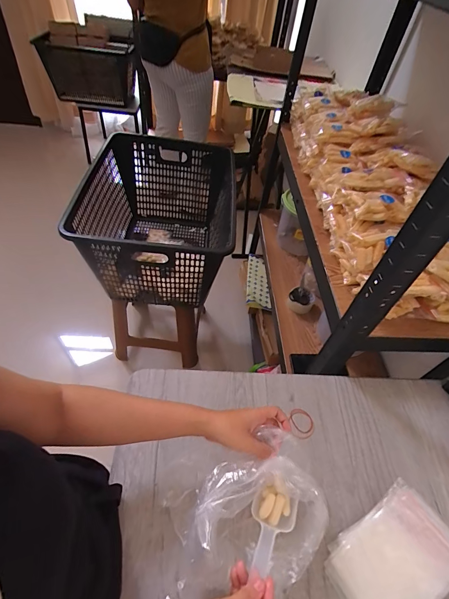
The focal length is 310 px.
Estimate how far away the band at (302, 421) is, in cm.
53.6
